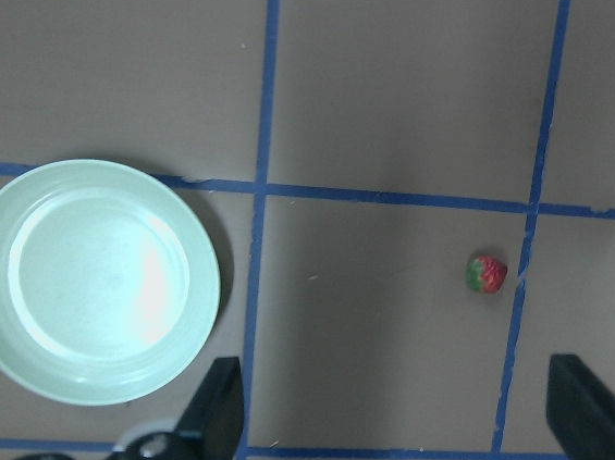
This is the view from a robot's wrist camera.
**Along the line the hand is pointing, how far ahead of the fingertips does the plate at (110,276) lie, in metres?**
0.255

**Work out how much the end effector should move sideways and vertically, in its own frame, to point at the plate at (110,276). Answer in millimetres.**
222 left, 44 down

